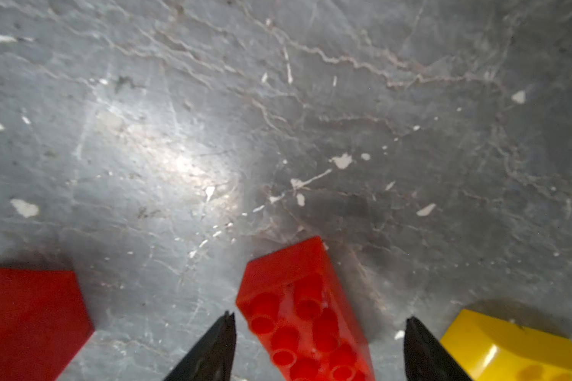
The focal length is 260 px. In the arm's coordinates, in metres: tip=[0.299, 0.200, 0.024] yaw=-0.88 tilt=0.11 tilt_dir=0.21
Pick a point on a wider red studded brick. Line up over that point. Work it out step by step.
Wider red studded brick: pixel (306, 322)
Going straight down, the gripper lands at: (324, 329)
Gap right in the picture ≈ -0.007 m
Gap up in the picture ≈ 0.007 m
Picture right, in the arm's axes = (cos(yaw), sin(yaw)) = (cos(-0.88), sin(-0.88)) = (0.637, -0.771)
Picture up, in the arm's axes = (-sin(yaw), cos(yaw)) = (0.771, 0.637)
Move = gap right × picture right + gap up × picture up = -0.007 × (0.637, -0.771) + 0.007 × (0.771, 0.637) = (0.001, 0.010) m
Target = tip + move = (0.299, 0.200) + (0.001, 0.010) = (0.300, 0.210) m
Length of the move = √(0.001² + 0.010²) = 0.010 m
Lined up before moving (within 0.02 m)? 0.010 < 0.02, so yes
